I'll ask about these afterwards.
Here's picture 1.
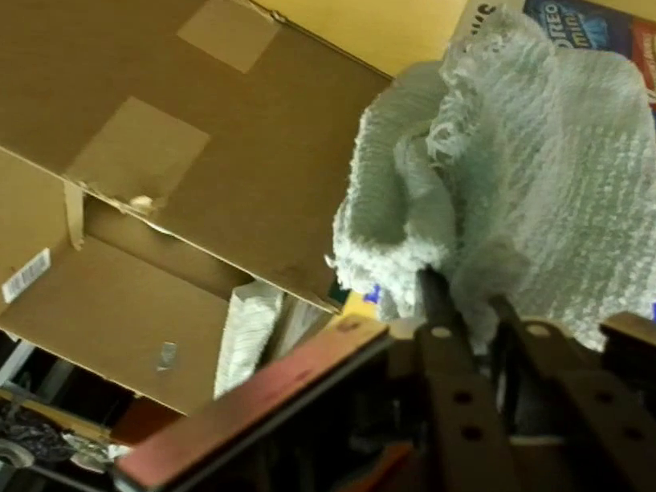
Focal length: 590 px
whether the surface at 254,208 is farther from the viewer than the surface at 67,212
No
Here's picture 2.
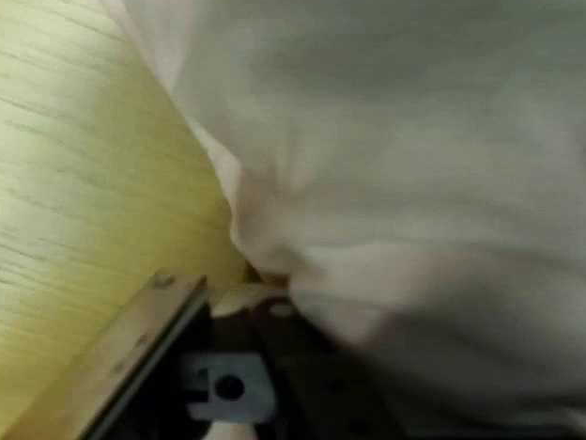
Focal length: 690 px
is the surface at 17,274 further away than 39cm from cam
No
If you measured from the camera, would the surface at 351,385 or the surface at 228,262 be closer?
The surface at 351,385
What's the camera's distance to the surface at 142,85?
Approximately 20.0cm
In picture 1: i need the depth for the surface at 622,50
Approximately 41.4cm
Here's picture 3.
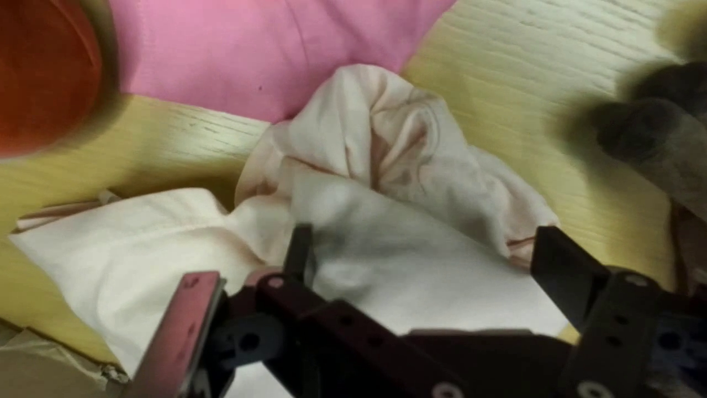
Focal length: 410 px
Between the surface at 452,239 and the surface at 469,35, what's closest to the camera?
The surface at 452,239
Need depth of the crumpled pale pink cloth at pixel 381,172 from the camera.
Approximately 16.6cm
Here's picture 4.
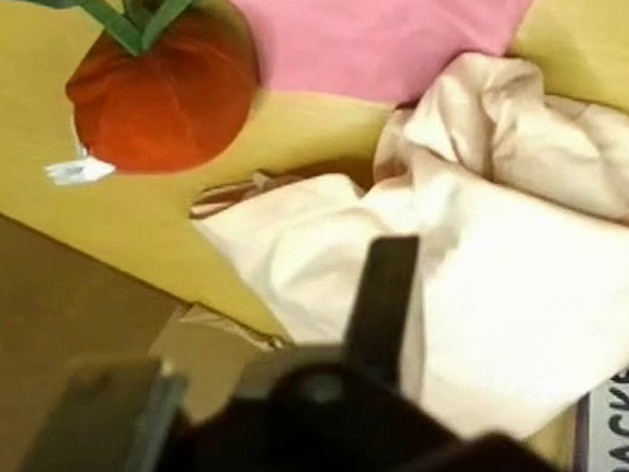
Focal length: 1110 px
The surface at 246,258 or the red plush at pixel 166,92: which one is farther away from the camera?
The surface at 246,258
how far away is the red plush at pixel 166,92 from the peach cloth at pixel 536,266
Approximately 18.1cm
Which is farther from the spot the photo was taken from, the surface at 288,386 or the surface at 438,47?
The surface at 438,47
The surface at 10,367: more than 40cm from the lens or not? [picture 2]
No
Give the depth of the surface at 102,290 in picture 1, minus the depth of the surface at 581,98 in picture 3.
64.2cm
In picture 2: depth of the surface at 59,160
Approximately 20.5cm
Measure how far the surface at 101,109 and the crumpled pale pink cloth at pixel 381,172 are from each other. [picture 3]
Approximately 13.2cm
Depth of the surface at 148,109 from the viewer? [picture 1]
Approximately 46.7cm
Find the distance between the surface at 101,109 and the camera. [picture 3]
Approximately 18.6cm
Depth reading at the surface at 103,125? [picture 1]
Approximately 44.8cm
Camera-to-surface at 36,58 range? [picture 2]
Approximately 19.5cm
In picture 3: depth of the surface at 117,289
Approximately 17.6cm
